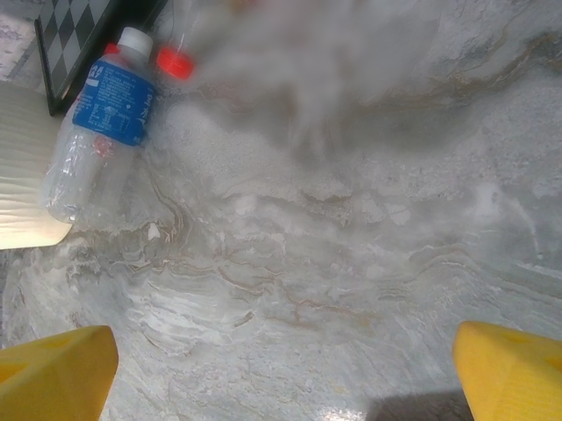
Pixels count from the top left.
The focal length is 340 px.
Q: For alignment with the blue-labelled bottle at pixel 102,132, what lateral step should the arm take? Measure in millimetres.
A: left by 177
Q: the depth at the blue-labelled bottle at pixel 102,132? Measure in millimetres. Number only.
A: 336
